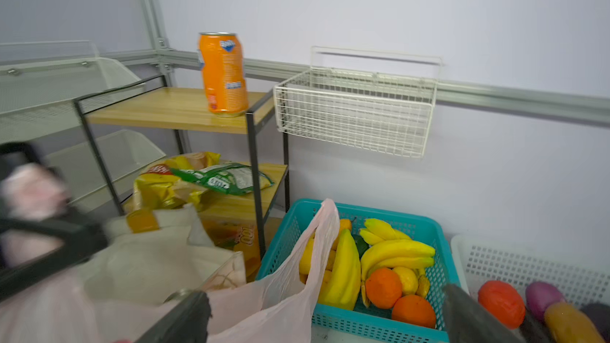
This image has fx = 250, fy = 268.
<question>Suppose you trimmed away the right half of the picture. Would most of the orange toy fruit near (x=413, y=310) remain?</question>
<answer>no</answer>
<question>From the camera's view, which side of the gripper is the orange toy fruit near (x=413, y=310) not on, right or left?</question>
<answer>left</answer>
